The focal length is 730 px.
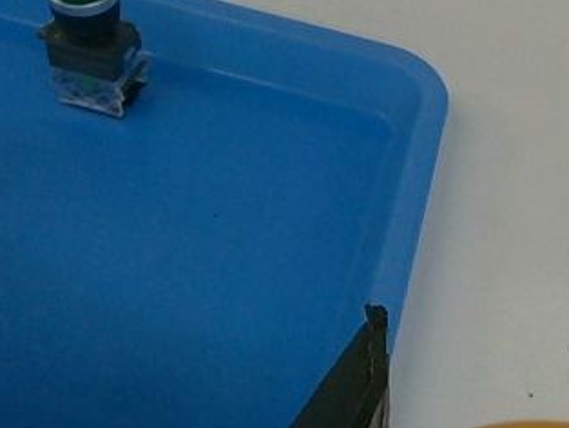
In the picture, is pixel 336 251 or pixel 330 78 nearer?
pixel 336 251

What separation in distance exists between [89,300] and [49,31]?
0.123 metres

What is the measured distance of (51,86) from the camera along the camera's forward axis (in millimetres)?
378

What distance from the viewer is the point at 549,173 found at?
14.24 inches

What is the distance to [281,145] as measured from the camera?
1.183 feet

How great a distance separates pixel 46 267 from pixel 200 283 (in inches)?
2.39

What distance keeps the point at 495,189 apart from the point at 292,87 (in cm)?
11.7

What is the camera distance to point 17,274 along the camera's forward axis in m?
0.313

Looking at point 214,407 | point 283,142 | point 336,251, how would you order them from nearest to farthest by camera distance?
point 214,407, point 336,251, point 283,142

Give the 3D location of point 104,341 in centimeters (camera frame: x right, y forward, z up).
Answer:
(-6.7, 29.5, -4.8)

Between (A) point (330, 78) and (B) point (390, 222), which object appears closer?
(B) point (390, 222)

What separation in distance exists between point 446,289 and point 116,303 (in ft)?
0.445

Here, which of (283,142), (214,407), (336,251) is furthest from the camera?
(283,142)

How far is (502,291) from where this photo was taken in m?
0.317

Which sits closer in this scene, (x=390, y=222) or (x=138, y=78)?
(x=390, y=222)

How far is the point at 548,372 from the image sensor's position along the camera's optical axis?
292 mm

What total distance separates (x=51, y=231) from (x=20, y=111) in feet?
0.243

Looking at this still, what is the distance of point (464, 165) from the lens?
0.362 m

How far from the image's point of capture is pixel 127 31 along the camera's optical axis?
0.345 metres

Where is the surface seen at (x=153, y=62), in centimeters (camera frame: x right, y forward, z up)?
(-6.6, 39.1, 7.8)

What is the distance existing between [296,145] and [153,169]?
2.64 inches

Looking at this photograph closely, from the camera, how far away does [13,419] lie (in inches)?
10.84

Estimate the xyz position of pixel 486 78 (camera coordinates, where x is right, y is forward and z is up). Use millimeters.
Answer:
(115, 405, 77)
